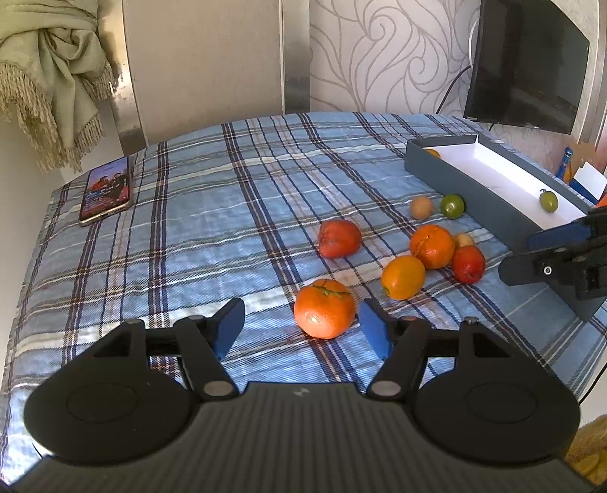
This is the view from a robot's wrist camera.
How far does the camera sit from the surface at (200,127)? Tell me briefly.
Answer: Roughly 0.500 m from the viewpoint.
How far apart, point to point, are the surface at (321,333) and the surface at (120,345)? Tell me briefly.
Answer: Looks like 0.119 m.
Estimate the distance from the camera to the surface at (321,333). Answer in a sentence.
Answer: It's roughly 0.167 m from the lens.
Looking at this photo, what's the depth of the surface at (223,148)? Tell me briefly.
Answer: About 0.390 m.
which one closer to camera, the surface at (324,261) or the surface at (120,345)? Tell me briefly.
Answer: Should be the surface at (120,345).
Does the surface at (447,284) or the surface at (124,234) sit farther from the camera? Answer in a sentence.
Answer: The surface at (124,234) lies farther out.
